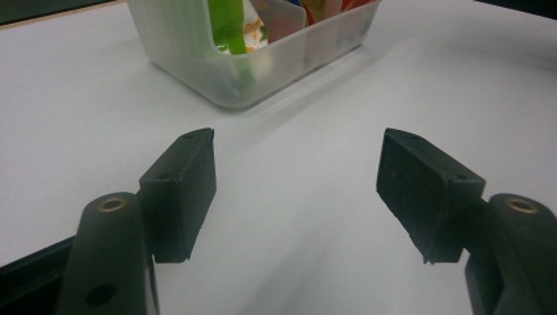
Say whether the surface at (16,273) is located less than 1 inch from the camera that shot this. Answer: no
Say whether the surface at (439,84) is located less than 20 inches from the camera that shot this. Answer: yes
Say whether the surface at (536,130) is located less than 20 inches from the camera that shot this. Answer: yes
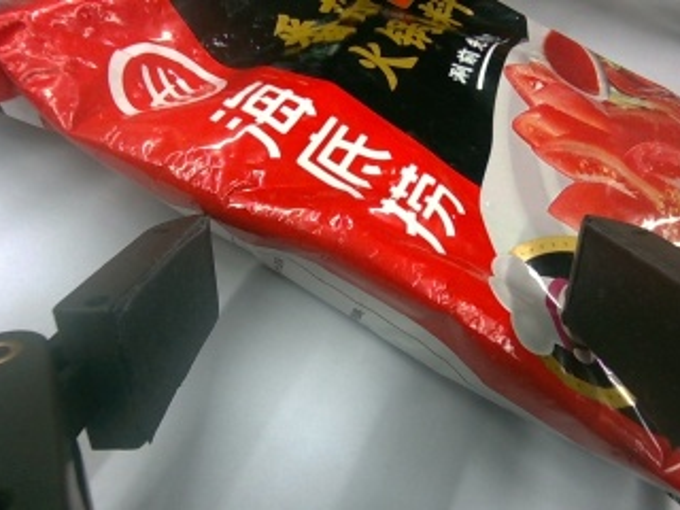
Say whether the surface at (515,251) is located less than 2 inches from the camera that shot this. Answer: no
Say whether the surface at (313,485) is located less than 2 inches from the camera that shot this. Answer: no
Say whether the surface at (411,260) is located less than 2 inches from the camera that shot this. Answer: no
